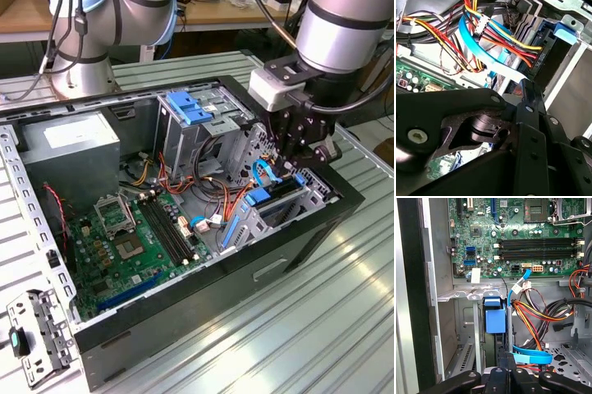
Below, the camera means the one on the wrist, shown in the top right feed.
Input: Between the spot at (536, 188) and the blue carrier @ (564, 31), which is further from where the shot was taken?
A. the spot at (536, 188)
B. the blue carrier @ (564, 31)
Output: B. the blue carrier @ (564, 31)
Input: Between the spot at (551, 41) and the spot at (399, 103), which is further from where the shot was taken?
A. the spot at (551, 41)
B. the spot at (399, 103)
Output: A. the spot at (551, 41)
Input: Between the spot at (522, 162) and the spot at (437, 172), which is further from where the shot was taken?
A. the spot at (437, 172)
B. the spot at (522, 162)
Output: A. the spot at (437, 172)
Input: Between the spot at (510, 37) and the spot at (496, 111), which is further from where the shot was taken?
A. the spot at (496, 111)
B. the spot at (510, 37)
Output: B. the spot at (510, 37)
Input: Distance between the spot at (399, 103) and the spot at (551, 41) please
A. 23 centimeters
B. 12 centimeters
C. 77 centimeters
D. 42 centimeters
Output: B. 12 centimeters
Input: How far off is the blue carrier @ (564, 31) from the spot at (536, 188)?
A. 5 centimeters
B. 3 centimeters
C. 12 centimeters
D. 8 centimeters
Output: C. 12 centimeters
